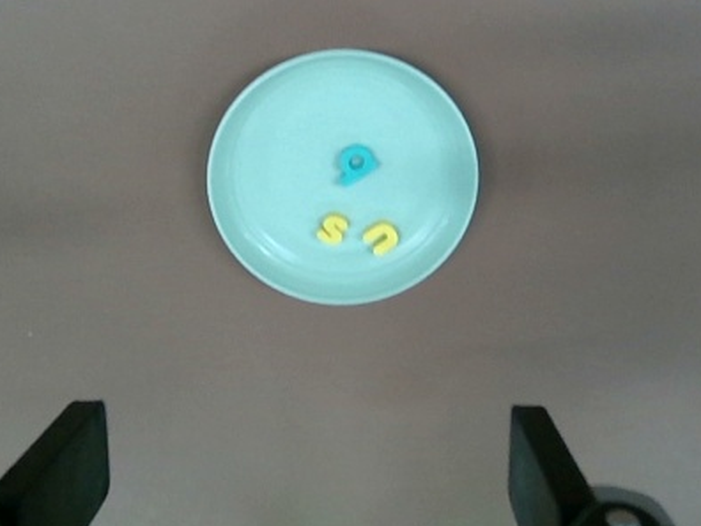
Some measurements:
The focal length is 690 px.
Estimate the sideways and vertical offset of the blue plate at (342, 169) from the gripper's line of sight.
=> right 0.0 inches, up 0.8 inches
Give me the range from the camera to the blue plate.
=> approximately 20.4 inches
